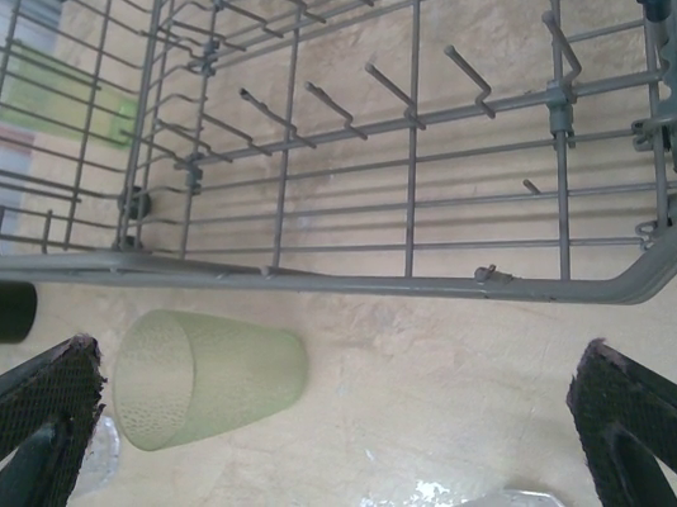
[request] Check the length of the cup at (x=208, y=378).
[reply] Around 132 mm.
[request] Which is closer to where the photo was taken from, the cup at (x=208, y=378) or the rack at (x=411, y=152)?
[reply] The cup.
[request] Judging by the image, how wide do you think the cup at (x=208, y=378) is?
[reply] Around 70 mm.
